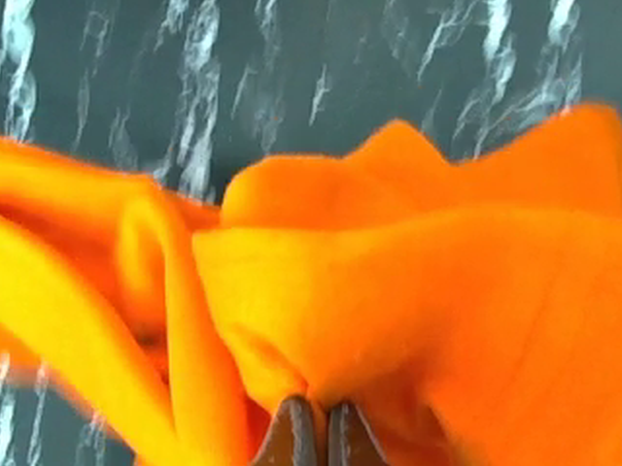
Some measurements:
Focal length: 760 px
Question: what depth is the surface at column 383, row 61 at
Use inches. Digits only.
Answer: 16.6

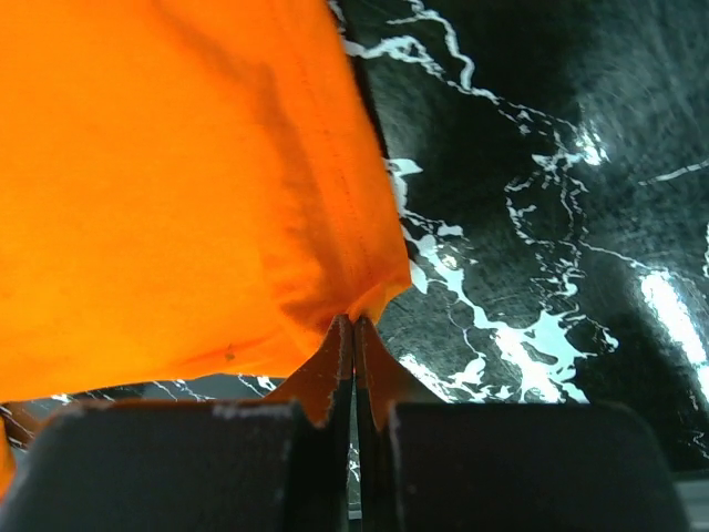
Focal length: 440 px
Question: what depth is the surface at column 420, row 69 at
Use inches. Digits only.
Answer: 4.5

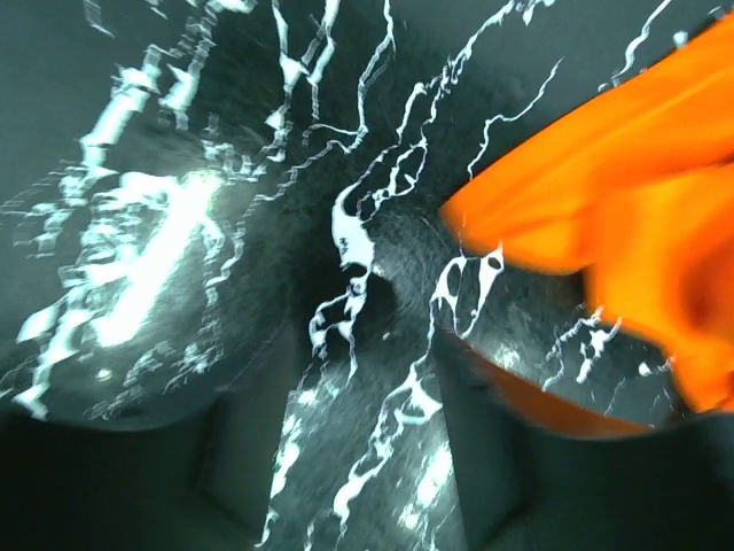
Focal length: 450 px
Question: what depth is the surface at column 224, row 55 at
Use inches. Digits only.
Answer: 6.6

